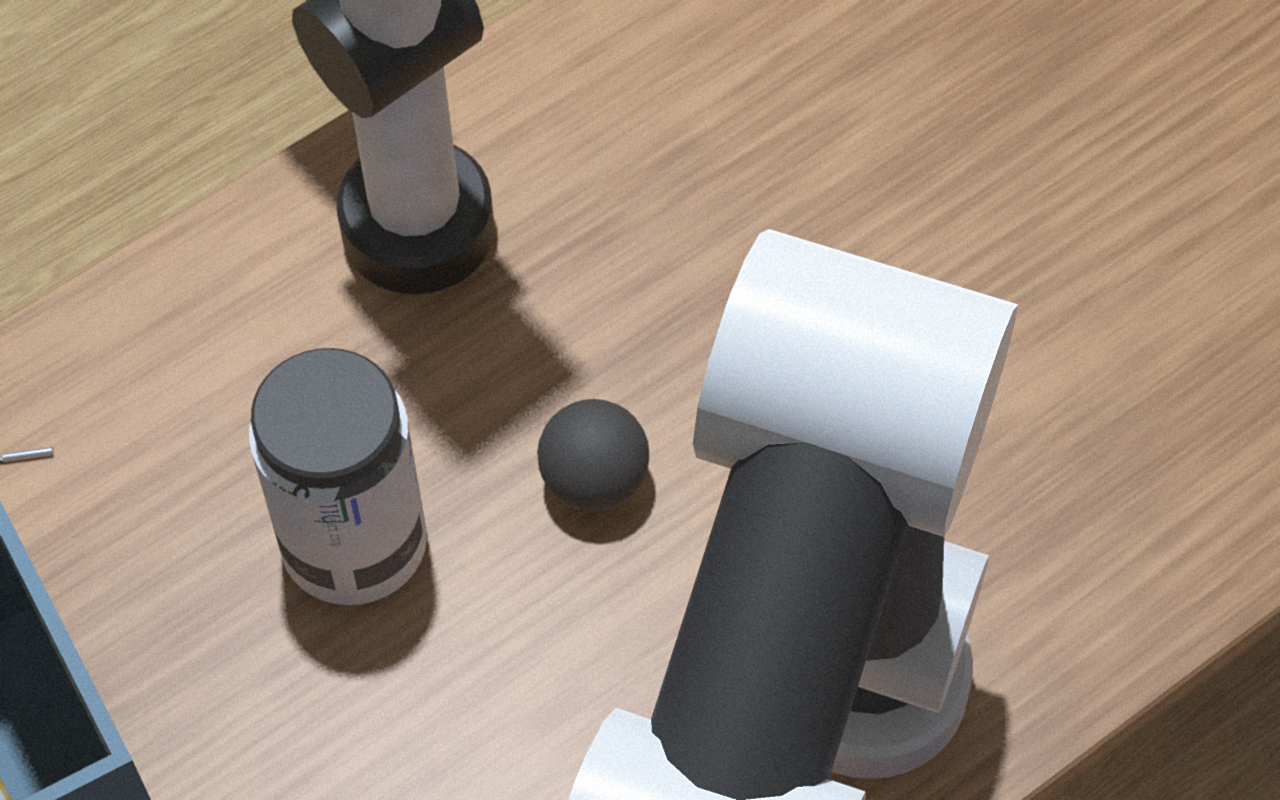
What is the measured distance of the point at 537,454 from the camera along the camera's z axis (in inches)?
55.24

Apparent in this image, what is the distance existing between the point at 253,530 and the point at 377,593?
0.08m

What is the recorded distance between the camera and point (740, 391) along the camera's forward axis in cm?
85.0

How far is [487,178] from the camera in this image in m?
1.48

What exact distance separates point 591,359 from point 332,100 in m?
1.00

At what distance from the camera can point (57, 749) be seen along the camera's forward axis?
4.467ft

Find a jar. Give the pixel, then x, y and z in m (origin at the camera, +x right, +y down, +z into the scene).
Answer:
(338, 475), at (-0.138, 0.035, 1.277)

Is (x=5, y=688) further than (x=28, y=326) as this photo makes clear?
No

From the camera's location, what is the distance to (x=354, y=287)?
1.49m

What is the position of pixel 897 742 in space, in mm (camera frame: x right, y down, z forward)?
(122, 162, 1325)

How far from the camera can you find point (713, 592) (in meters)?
0.86

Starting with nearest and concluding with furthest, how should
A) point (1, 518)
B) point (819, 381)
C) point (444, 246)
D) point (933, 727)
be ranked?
1. point (819, 381)
2. point (1, 518)
3. point (933, 727)
4. point (444, 246)

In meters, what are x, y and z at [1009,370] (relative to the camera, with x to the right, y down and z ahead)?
(0.193, -0.015, 1.461)

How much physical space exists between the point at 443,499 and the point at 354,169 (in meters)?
0.19

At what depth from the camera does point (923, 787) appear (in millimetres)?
1352

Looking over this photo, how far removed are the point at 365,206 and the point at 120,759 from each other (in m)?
0.43

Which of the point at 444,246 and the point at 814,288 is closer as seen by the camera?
the point at 814,288

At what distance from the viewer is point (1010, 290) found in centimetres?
148.4
